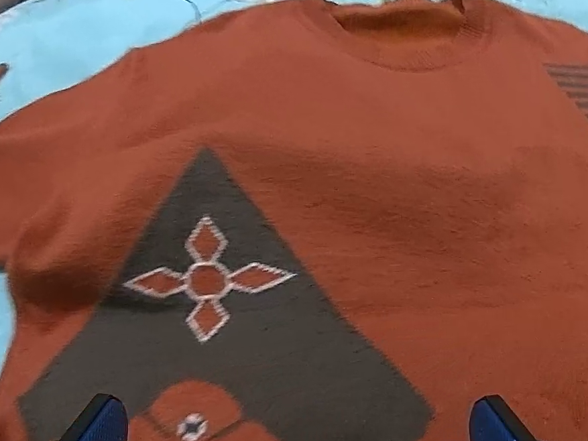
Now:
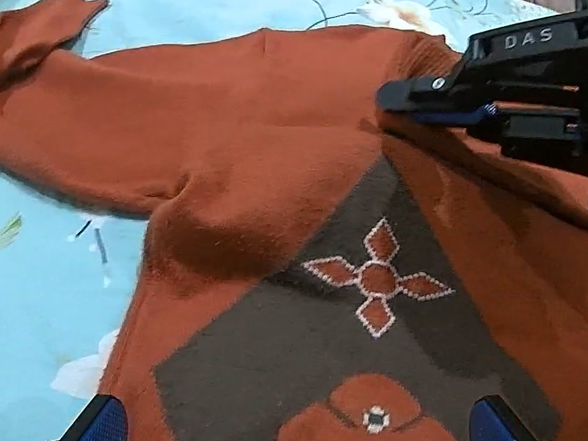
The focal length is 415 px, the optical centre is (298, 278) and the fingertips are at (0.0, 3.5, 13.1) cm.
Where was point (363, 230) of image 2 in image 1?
[184, 235]
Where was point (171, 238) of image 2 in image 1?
[22, 285]
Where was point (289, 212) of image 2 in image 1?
[101, 239]
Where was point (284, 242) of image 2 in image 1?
[101, 269]
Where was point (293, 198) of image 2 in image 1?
[105, 224]
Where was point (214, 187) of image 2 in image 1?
[48, 231]
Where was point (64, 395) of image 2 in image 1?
out of view
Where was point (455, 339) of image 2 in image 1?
[295, 329]
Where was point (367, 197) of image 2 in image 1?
[185, 200]
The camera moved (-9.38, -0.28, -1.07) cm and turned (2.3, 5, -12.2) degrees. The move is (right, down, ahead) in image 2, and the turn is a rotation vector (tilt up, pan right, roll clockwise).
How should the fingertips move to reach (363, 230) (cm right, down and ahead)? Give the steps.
Same point in image 1: (184, 235)
Lens distortion: small
Corrected for the turn = (184, 235) rotated by (-2.3, -5, 12.2) degrees = (155, 223)
Disparity in x = 155 - 363 = -208 px
Pixels from centre = 155 - 298 = -143 px
Depth = (focal length · move right - pixels from centre · move ahead) / disparity = (415 · (-9.38) - (-143) · (-1.07)) / (-208) = (-3892.7 - 153.01) / (-208) = -4045.71 / (-208) = 19.5 cm
Right of the camera = (x - centre x) · depth / focal length = (363 - 298) · 19.5 / 415 = 3.1 cm
Down from the camera = (y - centre y) · depth / focal length = (230 - 278) · 19.5 / 415 = -2.3 cm
From the fingertips = (right, down, depth) - fingertips = (3.1, -2.3, 19.5) - (0.0, 3.5, 13.1) = (3.1, -5.8, 6.4) cm
Would the fingertips close on that exact spot? no
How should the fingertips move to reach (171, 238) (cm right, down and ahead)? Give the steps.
Same point in image 1: (22, 285)
Lens distortion: too large to triangulate
Depth ≈ 16.7 cm
Right of the camera ≈ -5.3 cm
Down from the camera ≈ -1.6 cm
From the fingertips = (right, down, depth) - fingertips = (-5.3, -1.6, 16.7) - (0.0, 3.5, 13.1) = (-5.3, -5.1, 3.6) cm
Would the fingertips close on that exact spot? no
